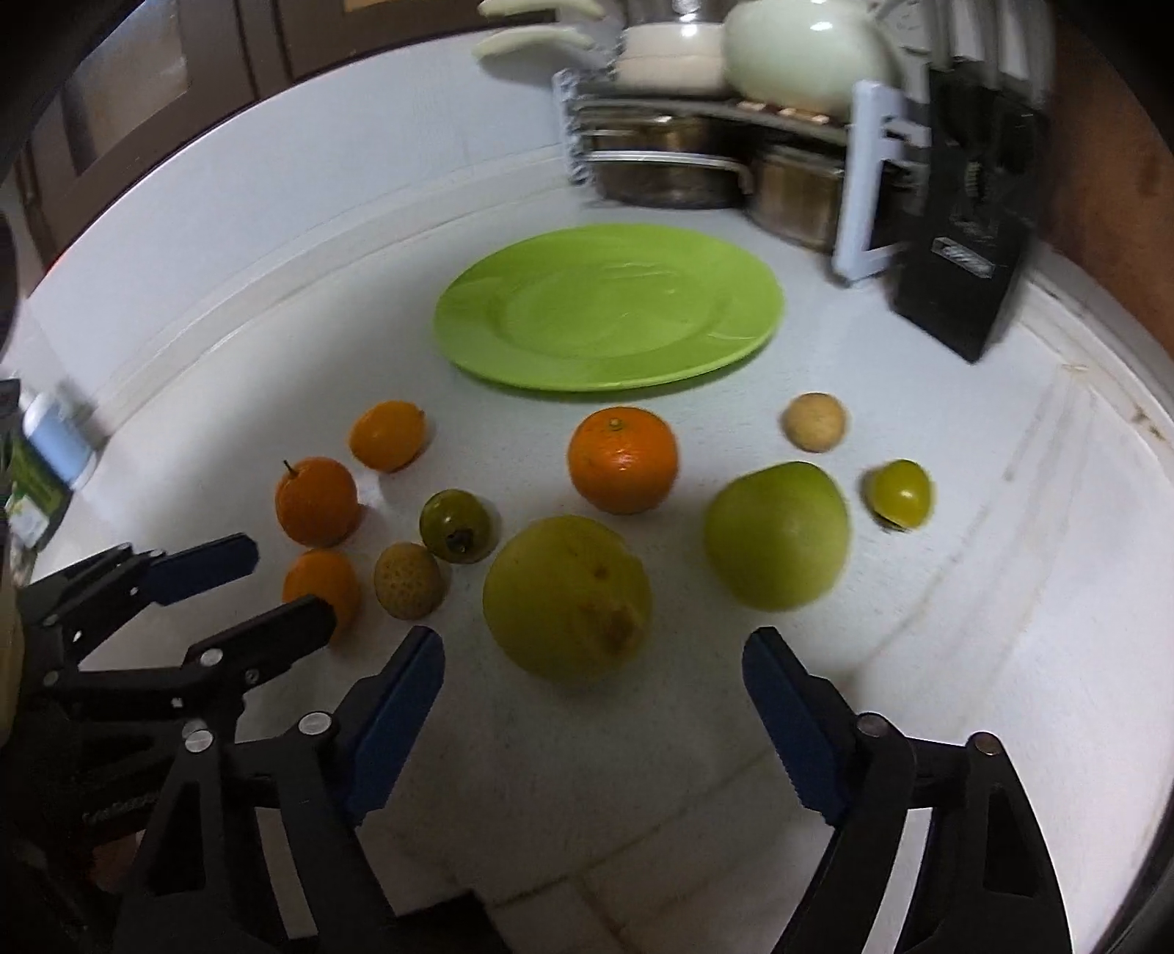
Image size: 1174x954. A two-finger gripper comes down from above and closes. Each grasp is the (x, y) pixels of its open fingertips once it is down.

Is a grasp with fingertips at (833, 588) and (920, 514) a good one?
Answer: No

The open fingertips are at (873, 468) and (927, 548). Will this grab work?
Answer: Yes

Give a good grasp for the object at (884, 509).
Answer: [[849, 471], [938, 545]]

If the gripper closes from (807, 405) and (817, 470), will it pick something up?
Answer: Yes

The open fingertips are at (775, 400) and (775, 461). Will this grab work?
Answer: No

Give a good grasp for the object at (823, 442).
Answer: [[804, 389], [821, 493]]

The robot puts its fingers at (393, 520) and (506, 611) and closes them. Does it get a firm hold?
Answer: No

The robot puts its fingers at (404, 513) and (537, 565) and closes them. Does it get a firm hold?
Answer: No

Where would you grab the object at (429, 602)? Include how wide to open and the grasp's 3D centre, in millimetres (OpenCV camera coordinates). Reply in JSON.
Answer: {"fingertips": [[403, 537], [481, 600]], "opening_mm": 47, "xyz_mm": [-59, 24, 165]}

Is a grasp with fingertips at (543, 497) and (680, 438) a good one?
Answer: Yes

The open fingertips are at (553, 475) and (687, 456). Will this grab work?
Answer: Yes

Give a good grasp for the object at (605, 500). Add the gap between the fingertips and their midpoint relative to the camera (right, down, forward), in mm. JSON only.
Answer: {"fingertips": [[542, 483], [704, 474]], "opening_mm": 65, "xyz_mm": [12, -10, 178]}

